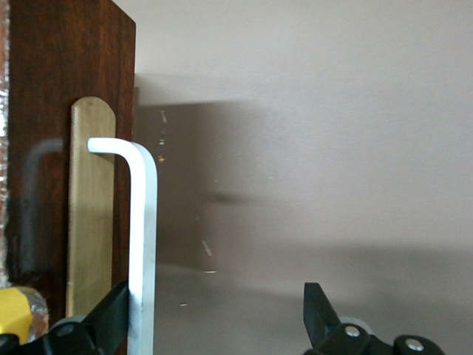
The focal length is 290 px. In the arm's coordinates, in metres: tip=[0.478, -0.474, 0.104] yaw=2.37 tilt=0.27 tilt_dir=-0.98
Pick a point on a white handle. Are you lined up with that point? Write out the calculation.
White handle: at (142, 237)
Where the gripper would land: (259, 241)
Offset right in the image ≈ -0.028 m
Offset up in the image ≈ 0.037 m
Image right, in the arm's axes = (cos(yaw), sin(yaw)) = (cos(2.37), sin(2.37)) = (-0.717, 0.697)
Image up, in the arm's axes = (-sin(yaw), cos(yaw)) = (-0.697, -0.717)
Move = offset right × image right + offset up × image up = -0.028 × (-0.717, 0.697) + 0.037 × (-0.697, -0.717) = (-0.006, -0.046) m
Target = tip + move = (0.478, -0.474) + (-0.006, -0.046) = (0.472, -0.520) m
Length of the move = √((-0.006)² + (-0.046)²) = 0.046 m
Lined up (within 0.02 m)? 0.046 ≥ 0.02, so no
